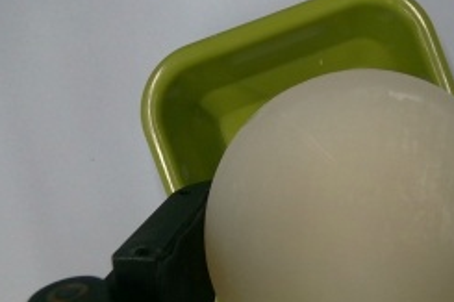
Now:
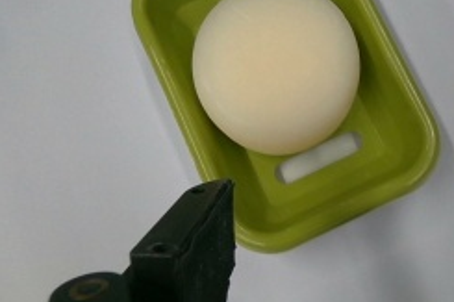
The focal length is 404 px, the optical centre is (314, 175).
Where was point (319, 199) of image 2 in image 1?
out of view
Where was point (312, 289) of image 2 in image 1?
out of view
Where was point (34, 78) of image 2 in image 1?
[13, 151]
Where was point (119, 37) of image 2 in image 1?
[124, 109]
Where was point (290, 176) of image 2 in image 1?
out of view
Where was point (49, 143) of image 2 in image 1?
[28, 237]
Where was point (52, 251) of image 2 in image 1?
out of view
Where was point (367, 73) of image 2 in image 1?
hidden
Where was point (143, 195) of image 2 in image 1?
out of view
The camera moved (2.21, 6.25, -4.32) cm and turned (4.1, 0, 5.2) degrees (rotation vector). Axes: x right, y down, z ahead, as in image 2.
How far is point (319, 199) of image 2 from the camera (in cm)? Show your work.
In image 1: out of view, so can't triangulate
Depth by eye ≈ 17.5 cm
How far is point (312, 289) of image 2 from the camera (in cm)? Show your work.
In image 1: out of view, so can't triangulate
Depth by eye ≈ 18.8 cm
